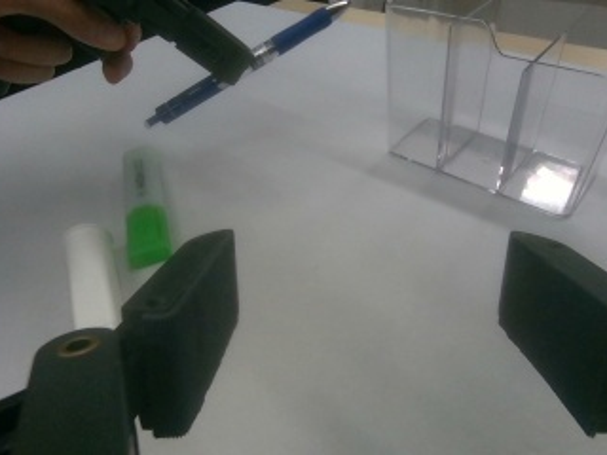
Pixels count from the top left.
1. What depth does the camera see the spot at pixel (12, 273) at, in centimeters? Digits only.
26.5
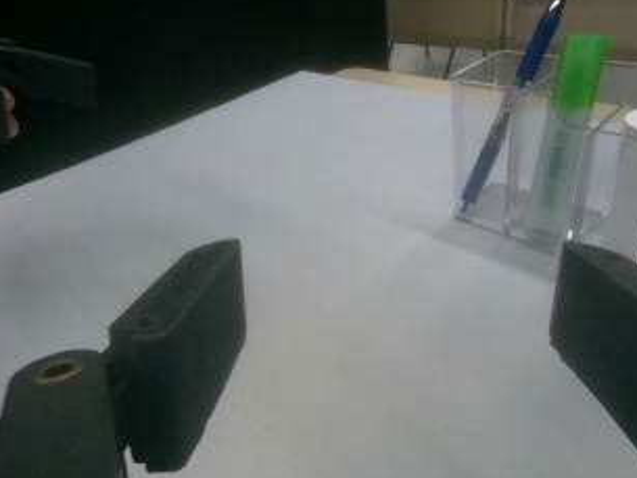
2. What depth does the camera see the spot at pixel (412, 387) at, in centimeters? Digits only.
21.9
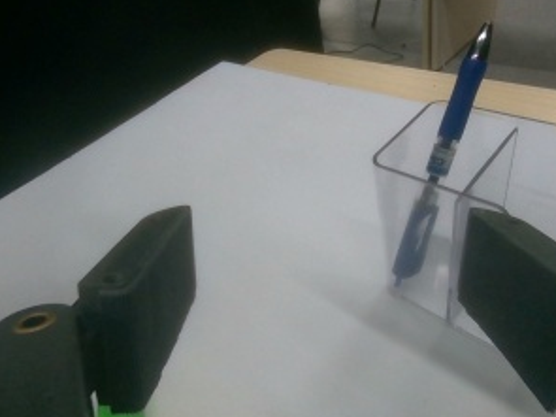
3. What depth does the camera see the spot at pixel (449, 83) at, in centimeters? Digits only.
45.1
